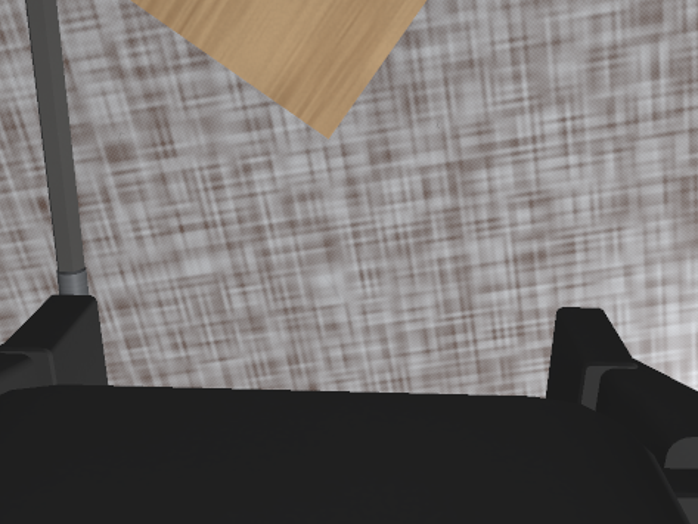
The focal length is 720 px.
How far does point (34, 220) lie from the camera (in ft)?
0.831

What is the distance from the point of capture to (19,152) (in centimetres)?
24.5

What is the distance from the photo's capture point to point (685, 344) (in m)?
0.262

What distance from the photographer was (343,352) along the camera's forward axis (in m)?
0.268

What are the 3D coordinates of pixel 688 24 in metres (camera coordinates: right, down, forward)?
(0.107, -0.074, 0.221)

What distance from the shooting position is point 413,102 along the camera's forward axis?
233 millimetres

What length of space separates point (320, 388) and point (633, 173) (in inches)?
5.36

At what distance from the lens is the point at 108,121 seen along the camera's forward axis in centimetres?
24.0

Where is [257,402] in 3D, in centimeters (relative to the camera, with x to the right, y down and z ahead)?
(-1.1, 1.7, 9.0)

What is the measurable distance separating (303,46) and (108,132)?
9.7 cm

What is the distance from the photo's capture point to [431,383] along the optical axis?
0.272 meters

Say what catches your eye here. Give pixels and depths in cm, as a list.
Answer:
- pencil (52, 96): 22.8 cm

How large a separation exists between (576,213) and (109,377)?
0.180 meters

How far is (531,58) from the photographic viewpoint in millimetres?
227
